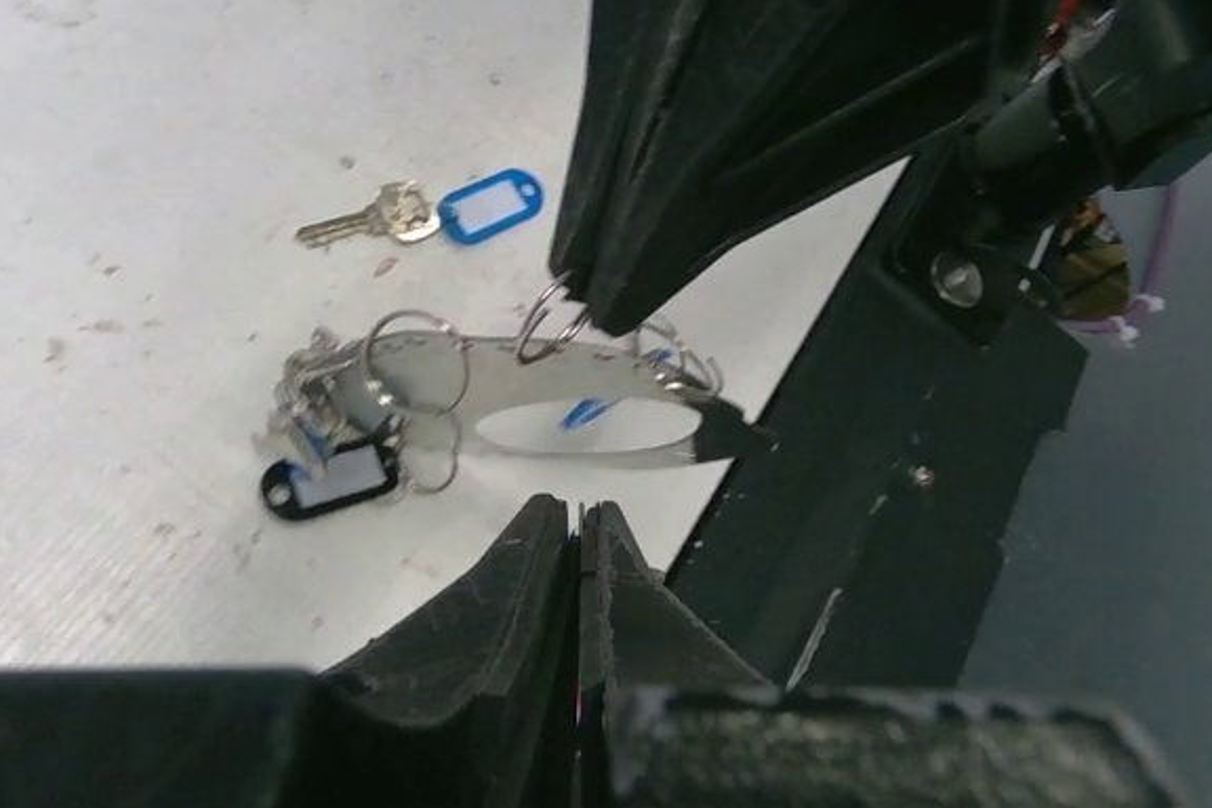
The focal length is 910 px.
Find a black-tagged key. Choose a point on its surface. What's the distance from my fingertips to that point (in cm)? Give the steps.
Where the fingertips would meet: pixel (577, 516), depth ≈ 14.9 cm
Black-tagged key: pixel (301, 495), depth ≈ 30.7 cm
Forward = object depth - fingertip depth = 30.7 - 14.9 = 15.8 cm
Right of the fingertips ≈ -9.9 cm
Down from the fingertips ≈ 1.1 cm
Straight-line distance = √(forward² + right² + down²) = √(15.8² + (-9.9)² + 1.1²) = 18.7 cm
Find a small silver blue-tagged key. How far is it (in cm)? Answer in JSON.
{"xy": [499, 200], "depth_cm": 36.8}
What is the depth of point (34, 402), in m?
0.286
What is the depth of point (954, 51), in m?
0.140
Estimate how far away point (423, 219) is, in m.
0.354
